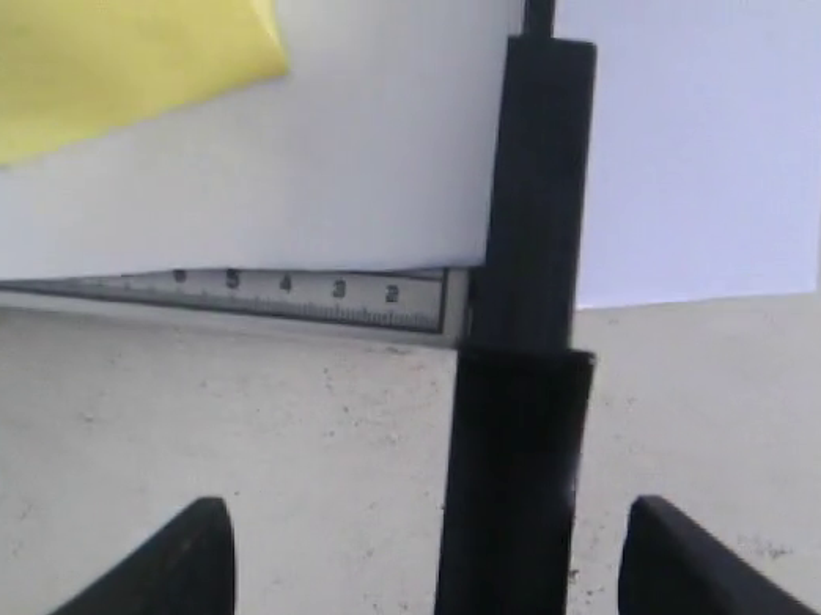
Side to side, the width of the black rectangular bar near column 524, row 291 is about 13mm.
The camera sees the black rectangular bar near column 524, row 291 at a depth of 113mm.
